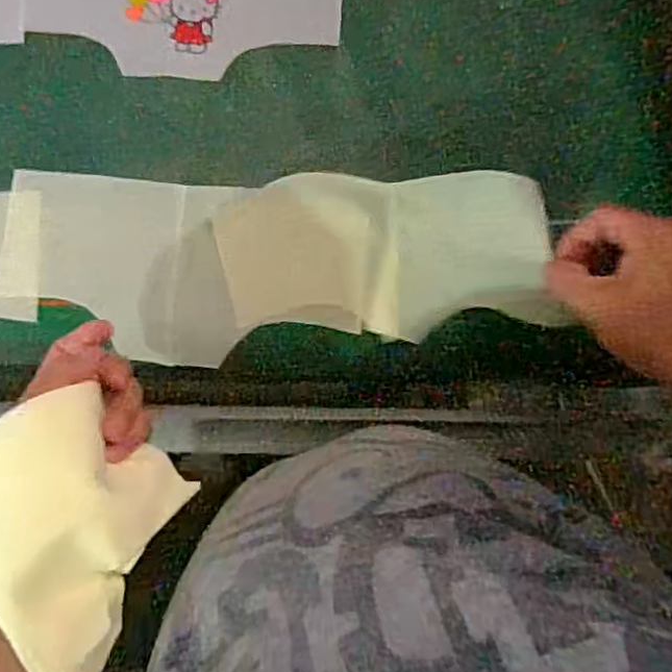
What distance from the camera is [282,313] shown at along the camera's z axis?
570 millimetres

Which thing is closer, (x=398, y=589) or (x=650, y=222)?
(x=398, y=589)

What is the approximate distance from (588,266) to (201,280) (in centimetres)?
28.9

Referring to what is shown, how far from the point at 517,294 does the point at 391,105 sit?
179mm

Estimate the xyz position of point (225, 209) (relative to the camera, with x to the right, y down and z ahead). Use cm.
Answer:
(-9.1, -10.4, 55.4)

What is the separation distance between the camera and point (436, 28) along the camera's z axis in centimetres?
52.6

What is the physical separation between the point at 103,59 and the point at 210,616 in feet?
1.479

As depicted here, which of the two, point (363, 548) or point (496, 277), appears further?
point (496, 277)

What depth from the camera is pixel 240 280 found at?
0.565 metres

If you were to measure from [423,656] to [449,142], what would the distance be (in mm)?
360

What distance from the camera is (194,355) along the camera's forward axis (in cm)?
56.8

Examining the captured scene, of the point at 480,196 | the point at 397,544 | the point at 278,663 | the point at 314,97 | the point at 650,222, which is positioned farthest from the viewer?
the point at 314,97

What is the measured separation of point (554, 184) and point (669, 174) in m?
0.074

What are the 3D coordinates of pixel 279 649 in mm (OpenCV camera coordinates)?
(-27, 142, 335)

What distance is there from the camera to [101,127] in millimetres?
576

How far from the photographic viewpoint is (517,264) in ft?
1.648

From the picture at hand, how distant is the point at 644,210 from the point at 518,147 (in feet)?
0.320

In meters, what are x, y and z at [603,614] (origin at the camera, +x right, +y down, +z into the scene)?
(0.106, 0.110, 0.311)

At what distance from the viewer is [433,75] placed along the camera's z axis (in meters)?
0.530

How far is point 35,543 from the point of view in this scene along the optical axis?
395 millimetres

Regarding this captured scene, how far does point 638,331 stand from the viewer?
0.452 meters

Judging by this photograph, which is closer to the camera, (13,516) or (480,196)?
(13,516)

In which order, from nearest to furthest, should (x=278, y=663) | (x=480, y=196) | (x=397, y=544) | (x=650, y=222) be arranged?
(x=278, y=663)
(x=397, y=544)
(x=650, y=222)
(x=480, y=196)
